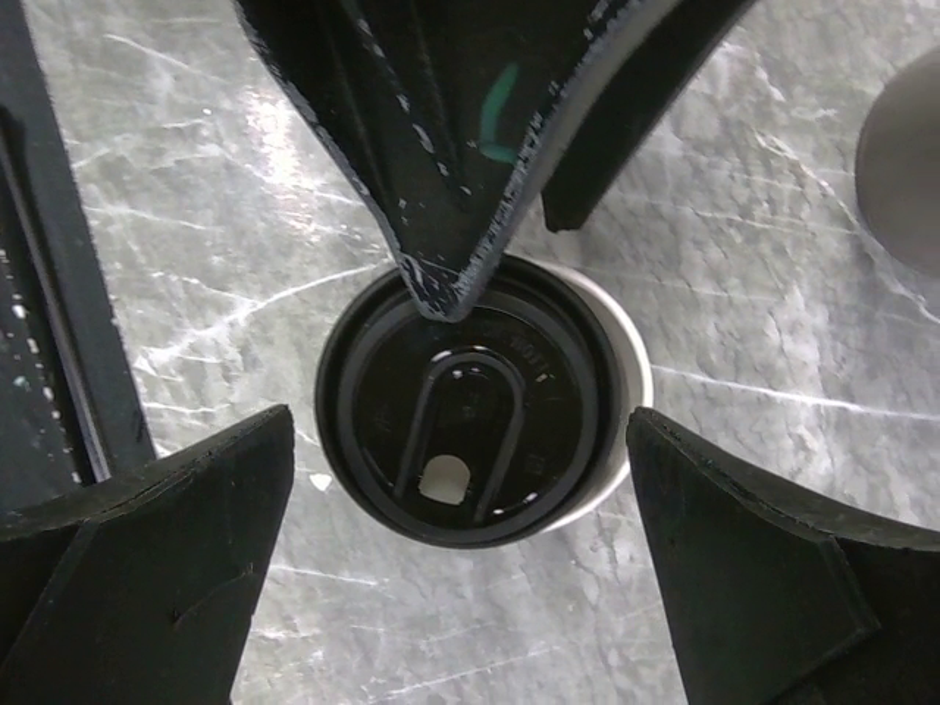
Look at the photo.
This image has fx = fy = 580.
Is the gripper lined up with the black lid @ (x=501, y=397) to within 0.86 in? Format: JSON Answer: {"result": true}
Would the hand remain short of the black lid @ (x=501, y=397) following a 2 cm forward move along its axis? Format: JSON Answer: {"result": false}
